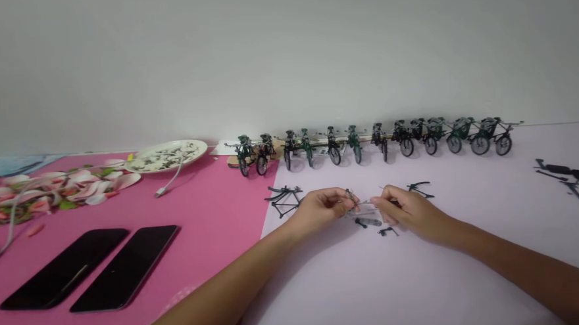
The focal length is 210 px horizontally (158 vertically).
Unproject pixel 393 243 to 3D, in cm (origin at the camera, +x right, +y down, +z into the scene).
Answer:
(16.6, 17.4, 29.9)

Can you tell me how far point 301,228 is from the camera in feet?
0.985

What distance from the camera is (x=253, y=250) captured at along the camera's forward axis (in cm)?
29.4

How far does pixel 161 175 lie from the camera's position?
0.659 m

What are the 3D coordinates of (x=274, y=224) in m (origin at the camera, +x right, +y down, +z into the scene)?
(-0.026, 0.157, 0.403)

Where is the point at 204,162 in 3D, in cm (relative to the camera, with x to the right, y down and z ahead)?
(-24.1, 0.2, 67.8)

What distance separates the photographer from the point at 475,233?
245 millimetres

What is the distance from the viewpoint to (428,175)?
0.438 metres

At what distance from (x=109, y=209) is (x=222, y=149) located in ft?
1.059

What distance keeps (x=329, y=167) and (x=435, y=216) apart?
31.0 centimetres

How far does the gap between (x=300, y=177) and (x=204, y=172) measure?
276 mm

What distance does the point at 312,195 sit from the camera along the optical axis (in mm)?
347

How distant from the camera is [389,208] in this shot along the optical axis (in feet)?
0.966

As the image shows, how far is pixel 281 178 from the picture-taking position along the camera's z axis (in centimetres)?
53.8

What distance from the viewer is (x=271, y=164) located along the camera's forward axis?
1.993ft

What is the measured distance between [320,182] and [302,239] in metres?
0.218
